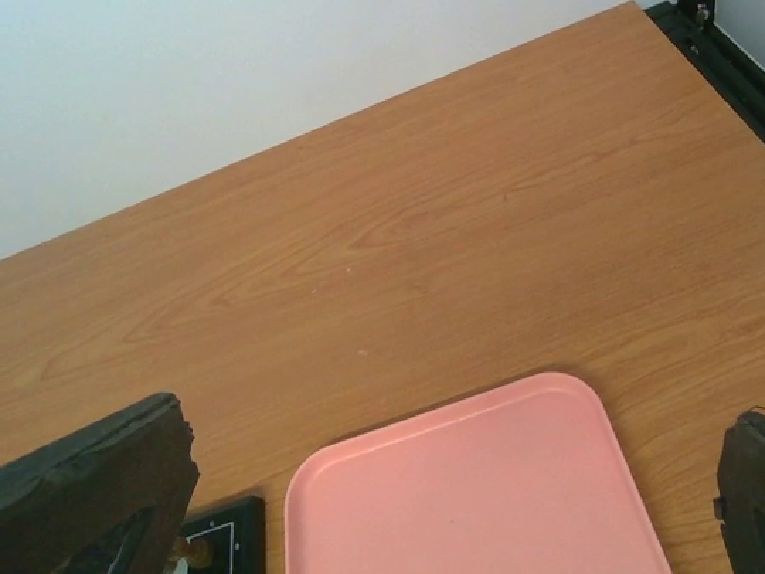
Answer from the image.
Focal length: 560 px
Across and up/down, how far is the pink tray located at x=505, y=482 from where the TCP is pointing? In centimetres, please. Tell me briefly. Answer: Slide 2.8 centimetres right and 21.5 centimetres down.
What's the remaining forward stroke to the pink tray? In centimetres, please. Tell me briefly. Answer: Close to 17.5 centimetres.
